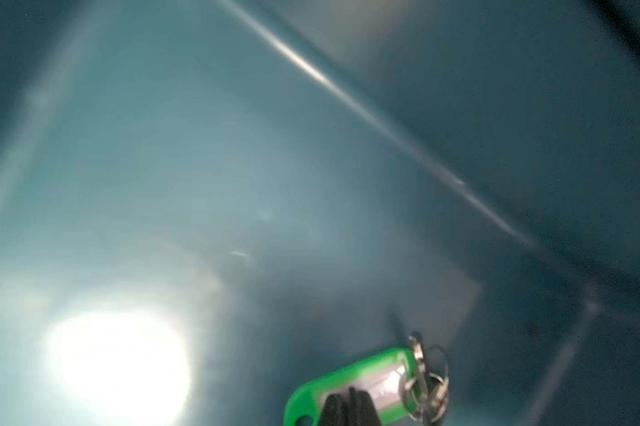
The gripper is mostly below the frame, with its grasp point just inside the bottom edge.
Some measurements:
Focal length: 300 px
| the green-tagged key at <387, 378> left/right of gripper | right |
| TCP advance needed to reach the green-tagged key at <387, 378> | 0.5 in |
